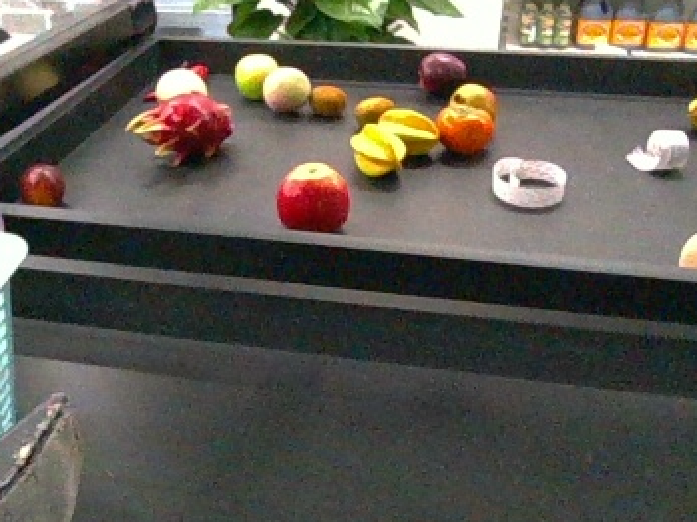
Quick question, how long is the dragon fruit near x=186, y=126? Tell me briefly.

close to 0.137 m

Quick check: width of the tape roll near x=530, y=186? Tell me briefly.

About 0.099 m, judging by the image.

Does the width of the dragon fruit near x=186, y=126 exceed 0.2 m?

No.

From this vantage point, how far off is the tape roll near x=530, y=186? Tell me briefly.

The camera is 1.129 m from the tape roll near x=530, y=186.

